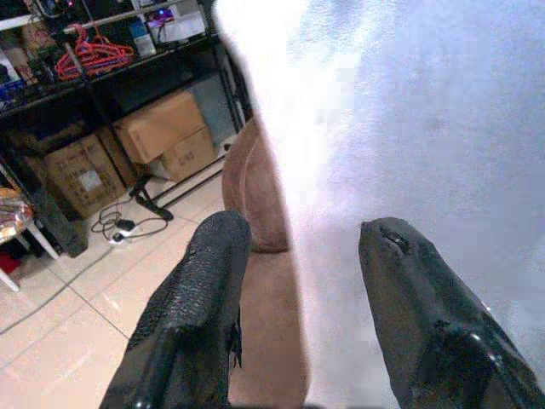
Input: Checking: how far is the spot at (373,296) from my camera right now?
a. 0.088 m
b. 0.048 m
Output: a
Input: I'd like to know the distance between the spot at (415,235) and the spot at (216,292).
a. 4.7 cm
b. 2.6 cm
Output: a
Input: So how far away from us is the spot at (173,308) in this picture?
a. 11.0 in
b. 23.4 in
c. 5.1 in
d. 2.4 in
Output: d
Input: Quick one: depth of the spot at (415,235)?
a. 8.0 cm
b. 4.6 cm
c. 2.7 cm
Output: a
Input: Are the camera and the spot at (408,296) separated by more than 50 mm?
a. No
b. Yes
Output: b
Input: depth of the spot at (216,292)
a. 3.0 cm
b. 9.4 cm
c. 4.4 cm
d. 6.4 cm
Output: d
